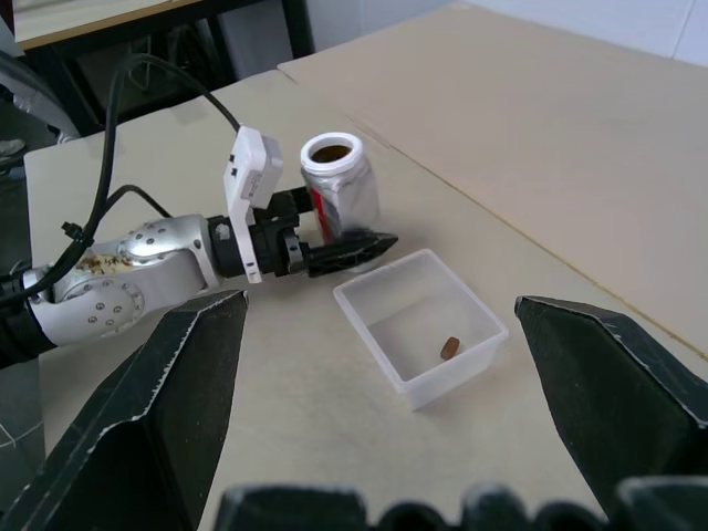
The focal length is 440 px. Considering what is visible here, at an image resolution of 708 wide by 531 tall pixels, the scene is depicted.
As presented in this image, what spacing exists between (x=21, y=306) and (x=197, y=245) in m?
0.111

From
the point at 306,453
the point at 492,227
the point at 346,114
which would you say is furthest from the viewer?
the point at 346,114

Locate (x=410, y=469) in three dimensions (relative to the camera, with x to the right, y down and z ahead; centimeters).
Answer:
(3.4, 11.1, 23.6)

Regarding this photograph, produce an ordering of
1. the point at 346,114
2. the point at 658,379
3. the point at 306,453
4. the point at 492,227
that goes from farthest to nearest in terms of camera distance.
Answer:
the point at 346,114, the point at 492,227, the point at 306,453, the point at 658,379

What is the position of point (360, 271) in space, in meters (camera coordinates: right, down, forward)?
(0.009, 0.005, 0.349)

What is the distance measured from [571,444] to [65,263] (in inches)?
11.06

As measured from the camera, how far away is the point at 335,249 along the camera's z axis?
1.060ft

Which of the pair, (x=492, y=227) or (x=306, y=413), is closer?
(x=306, y=413)

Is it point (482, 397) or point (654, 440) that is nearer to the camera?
point (654, 440)

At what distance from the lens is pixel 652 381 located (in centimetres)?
6.2

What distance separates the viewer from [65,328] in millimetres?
276

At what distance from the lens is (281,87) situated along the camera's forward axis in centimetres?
63.6

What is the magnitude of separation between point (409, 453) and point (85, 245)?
227mm

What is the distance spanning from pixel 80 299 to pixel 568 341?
286mm

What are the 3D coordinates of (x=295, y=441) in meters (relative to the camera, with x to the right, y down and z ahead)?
(-0.031, 0.103, 0.255)

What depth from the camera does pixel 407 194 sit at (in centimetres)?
41.5

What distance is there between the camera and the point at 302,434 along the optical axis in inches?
10.17

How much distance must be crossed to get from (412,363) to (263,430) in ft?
0.330

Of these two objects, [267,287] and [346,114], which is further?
[346,114]

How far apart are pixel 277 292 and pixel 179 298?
0.230 ft

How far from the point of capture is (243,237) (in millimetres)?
295

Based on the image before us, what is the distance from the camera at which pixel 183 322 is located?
2.92 inches

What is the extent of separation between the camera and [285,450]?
0.827 ft
